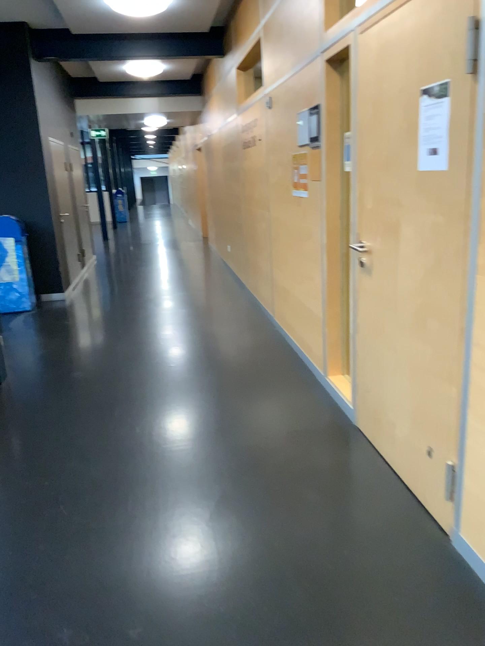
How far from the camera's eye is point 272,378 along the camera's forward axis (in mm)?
3785

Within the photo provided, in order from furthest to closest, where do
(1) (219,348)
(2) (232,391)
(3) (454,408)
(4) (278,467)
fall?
(1) (219,348)
(2) (232,391)
(4) (278,467)
(3) (454,408)

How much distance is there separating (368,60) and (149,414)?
2.29m

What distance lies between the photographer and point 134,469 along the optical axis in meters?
2.71

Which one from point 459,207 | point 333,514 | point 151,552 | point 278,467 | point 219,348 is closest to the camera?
point 459,207

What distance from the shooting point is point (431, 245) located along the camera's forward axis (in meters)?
2.02

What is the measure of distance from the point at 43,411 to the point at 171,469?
1.20 meters

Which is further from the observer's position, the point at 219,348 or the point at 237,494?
the point at 219,348

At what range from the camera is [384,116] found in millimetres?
2311

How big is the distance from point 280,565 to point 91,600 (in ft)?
2.25

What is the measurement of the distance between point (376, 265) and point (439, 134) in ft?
2.62

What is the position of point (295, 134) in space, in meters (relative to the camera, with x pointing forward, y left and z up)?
(3.70, -0.37, 1.26)

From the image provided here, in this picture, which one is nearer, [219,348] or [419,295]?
[419,295]

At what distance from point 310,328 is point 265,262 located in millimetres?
1369

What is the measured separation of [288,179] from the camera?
4.03m

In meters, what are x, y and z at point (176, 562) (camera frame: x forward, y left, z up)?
(2.04, 0.25, -0.94)

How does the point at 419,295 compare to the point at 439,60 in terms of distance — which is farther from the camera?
the point at 419,295

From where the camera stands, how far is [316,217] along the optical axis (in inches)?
137

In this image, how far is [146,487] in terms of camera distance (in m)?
2.55

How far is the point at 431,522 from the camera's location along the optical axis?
2.19 metres

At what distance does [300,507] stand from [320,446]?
21.5 inches

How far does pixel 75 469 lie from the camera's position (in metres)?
2.75

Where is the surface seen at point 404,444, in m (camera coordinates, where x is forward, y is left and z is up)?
(2.43, -0.74, -0.58)
